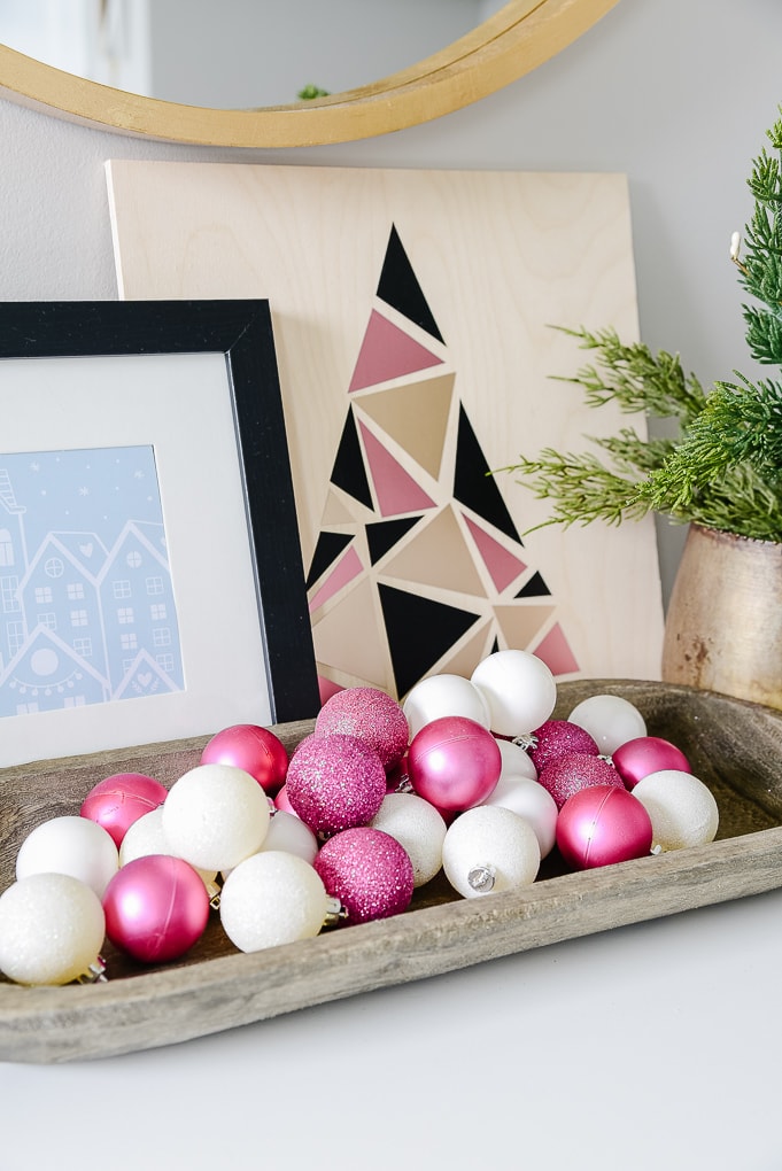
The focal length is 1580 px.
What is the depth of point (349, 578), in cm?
116.2
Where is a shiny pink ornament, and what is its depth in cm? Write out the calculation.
Position in the image: (156, 908)
Endpoints: (130, 954), (182, 860)
Span in the image = √((182 − 130)² + (954 − 860)²) = 107 px
Actual span ≈ 5.9 cm
Distance = focal length × actual span ÷ span in the image = 1580 × 5.9 ÷ 107 = 87.1 cm
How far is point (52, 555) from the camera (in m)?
1.05
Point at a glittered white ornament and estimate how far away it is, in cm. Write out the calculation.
Position in the image: (216, 816)
Endpoints: (171, 851), (257, 783)
Span in the image = √((257 − 171)² + (851 − 783)²) = 110 px
Actual span ≈ 6.2 cm
Distance = focal length × actual span ÷ span in the image = 1580 × 6.2 ÷ 110 = 89.1 cm
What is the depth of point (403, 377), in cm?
118.6
